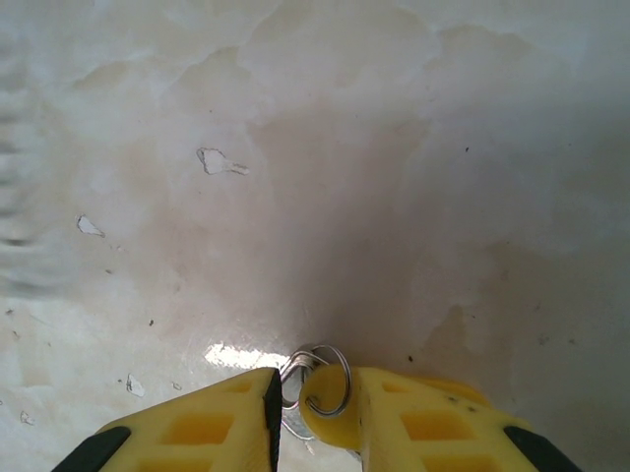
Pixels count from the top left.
What distance is the tiny key near (x=330, y=418) from the camera at?
A: 0.099m
B: 0.188m
-> A
How far is the surface at (x=522, y=427) from where the picture was taken?
A: 0.113m
B: 0.064m
-> B
Which is closer to the camera if you compare the surface at (x=14, y=197) and the surface at (x=411, y=318)?
A: the surface at (x=411, y=318)
B: the surface at (x=14, y=197)
-> A
How far are the tiny key near (x=330, y=418) and the surface at (x=243, y=219) from each other?
A: 0.092m
B: 0.036m
C: 0.057m
-> C
Estimate how far the surface at (x=360, y=140) lies from the surface at (x=411, y=318) in the physical scene.
A: 0.046m
B: 0.098m
-> A
Distance, the surface at (x=522, y=427) to the surface at (x=14, y=197)?
A: 0.162m
B: 0.078m
-> A
